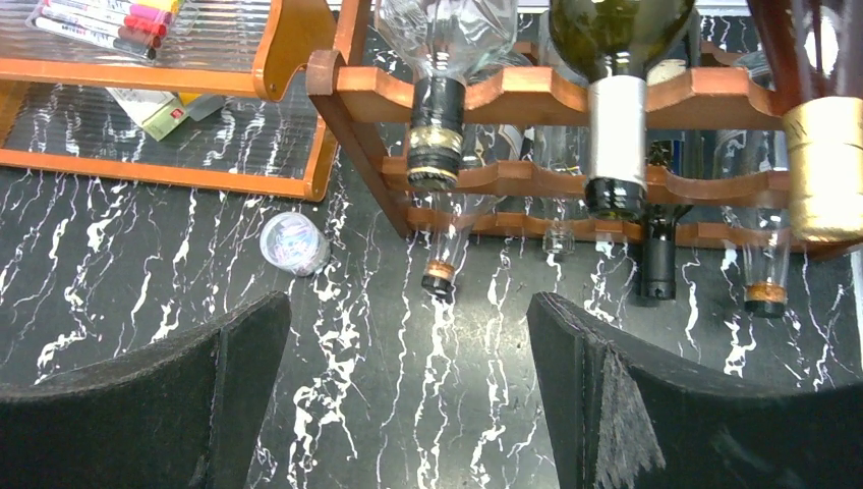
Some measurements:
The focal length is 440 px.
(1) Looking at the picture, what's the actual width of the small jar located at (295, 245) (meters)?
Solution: I'd estimate 0.072 m.
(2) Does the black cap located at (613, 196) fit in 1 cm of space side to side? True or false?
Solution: False
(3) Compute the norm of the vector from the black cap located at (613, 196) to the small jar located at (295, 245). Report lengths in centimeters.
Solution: roughly 33.1 cm
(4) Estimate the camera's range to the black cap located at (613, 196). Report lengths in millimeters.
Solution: Estimated at 213 mm.
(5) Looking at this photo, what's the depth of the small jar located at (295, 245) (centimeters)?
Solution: Approximately 45.3 cm.
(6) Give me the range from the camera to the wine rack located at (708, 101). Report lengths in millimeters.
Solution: Looks like 224 mm.
